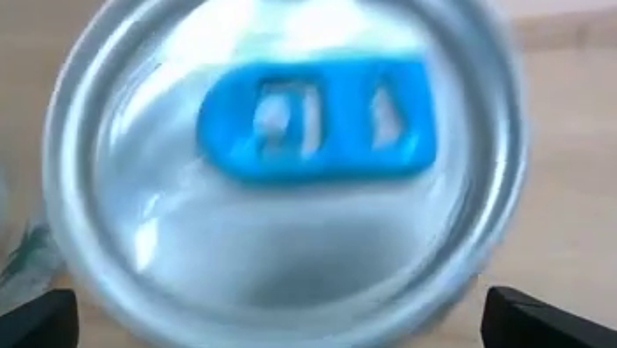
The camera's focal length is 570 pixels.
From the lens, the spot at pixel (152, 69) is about 0.128 meters away.
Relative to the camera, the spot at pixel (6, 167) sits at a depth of 0.229 meters.
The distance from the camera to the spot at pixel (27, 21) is 0.262 meters.
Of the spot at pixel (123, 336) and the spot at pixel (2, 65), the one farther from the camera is the spot at pixel (2, 65).
